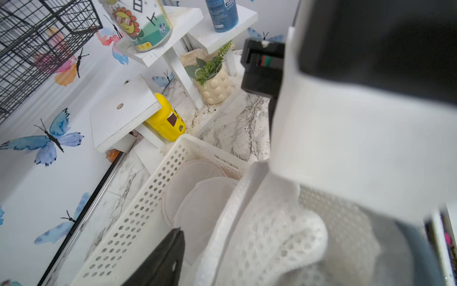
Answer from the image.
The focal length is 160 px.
1. Does the direction the gripper faces take it within 0.99 in of the potted plant at x=211, y=81? Return a boolean.
false
2. how far is the potted plant at x=211, y=81 in front of gripper along the direction its pointing
Measure in inches.
15.4 in
3. How big is the sideways gap from the hand to the white perforated basket at x=140, y=228, and which way in inches?
left: 7.9 in
4. how far ahead of the gripper tips is the white perforated basket at x=140, y=228 along its axis
Measure in inches.
6.9 in
